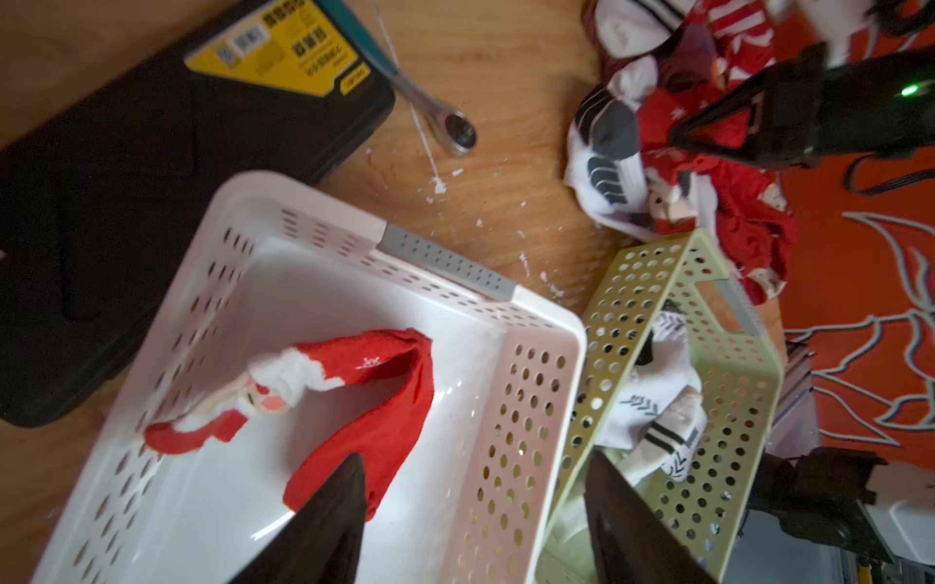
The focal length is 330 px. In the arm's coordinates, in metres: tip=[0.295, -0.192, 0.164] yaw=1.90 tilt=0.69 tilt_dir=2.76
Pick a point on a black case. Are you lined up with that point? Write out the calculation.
Black case: pixel (112, 179)
Going straight down, the gripper lands at: (379, 374)
Error right in the picture ≈ -0.125 m
Error up in the picture ≈ 0.100 m
Picture right, in the arm's axes = (cos(yaw), sin(yaw)) = (cos(1.90), sin(1.90)) = (-0.323, 0.946)
Picture up, in the arm's axes = (-sin(yaw), cos(yaw)) = (-0.946, -0.323)
Move = error right * picture right + error up * picture up = -0.125 * (-0.323, 0.946) + 0.100 * (-0.946, -0.323) = (-0.054, -0.151) m
Goal = tip + move = (0.295, -0.192) + (-0.054, -0.151) = (0.241, -0.343) m
Length of the move = sqrt((-0.054)^2 + (-0.151)^2) = 0.160 m
Lined up (within 0.02 m)? 0.160 >= 0.02, so no
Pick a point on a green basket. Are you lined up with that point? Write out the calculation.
Green basket: pixel (654, 272)
Going straight down, the gripper lands at: (379, 374)
Error right in the picture ≈ 0.227 m
Error up in the picture ≈ 0.064 m
Picture right, in the arm's axes = (cos(yaw), sin(yaw)) = (cos(1.90), sin(1.90)) = (-0.323, 0.946)
Picture up, in the arm's axes = (-sin(yaw), cos(yaw)) = (-0.946, -0.323)
Move = error right * picture right + error up * picture up = 0.227 * (-0.323, 0.946) + 0.064 * (-0.946, -0.323) = (-0.134, 0.194) m
Goal = tip + move = (0.295, -0.192) + (-0.134, 0.194) = (0.161, 0.002) m
Length of the move = sqrt((-0.134)^2 + 0.194^2) = 0.236 m
Lined up (within 0.02 m)? 0.236 >= 0.02, so no
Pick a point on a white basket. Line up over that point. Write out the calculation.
White basket: pixel (297, 268)
Going straight down, the gripper lands at: (379, 374)
Error right in the picture ≈ -0.046 m
Error up in the picture ≈ 0.063 m
Picture right, in the arm's axes = (cos(yaw), sin(yaw)) = (cos(1.90), sin(1.90)) = (-0.323, 0.946)
Picture up, in the arm's axes = (-sin(yaw), cos(yaw)) = (-0.946, -0.323)
Move = error right * picture right + error up * picture up = -0.046 * (-0.323, 0.946) + 0.063 * (-0.946, -0.323) = (-0.045, -0.064) m
Goal = tip + move = (0.295, -0.192) + (-0.045, -0.064) = (0.250, -0.256) m
Length of the move = sqrt((-0.045)^2 + (-0.064)^2) = 0.078 m
Already lined up (within 0.02 m)? 0.078 >= 0.02, so no
